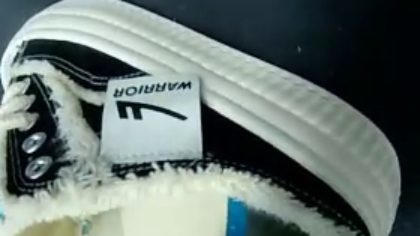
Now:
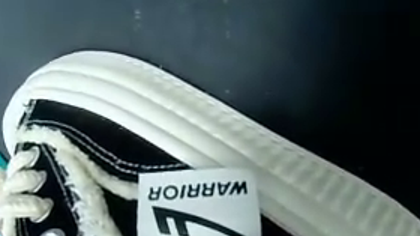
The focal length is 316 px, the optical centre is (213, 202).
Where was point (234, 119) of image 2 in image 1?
[191, 37]
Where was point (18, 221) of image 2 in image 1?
[9, 132]
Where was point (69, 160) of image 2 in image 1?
[53, 81]
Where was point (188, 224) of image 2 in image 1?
[142, 111]
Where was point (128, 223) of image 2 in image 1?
[96, 120]
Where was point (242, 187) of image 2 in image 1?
[187, 84]
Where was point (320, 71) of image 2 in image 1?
out of view
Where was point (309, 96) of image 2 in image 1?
[249, 2]
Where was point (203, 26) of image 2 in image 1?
out of view
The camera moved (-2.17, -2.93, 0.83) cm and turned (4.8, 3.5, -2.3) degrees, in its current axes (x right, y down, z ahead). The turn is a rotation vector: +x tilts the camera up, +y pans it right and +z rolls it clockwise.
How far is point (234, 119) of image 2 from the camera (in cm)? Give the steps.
Match in image 1: (191, 37)
Lens distortion: too large to triangulate
Depth ≈ 11.5 cm
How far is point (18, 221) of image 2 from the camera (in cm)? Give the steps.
Match in image 1: (9, 132)
Lens distortion: too large to triangulate
Depth ≈ 10.4 cm
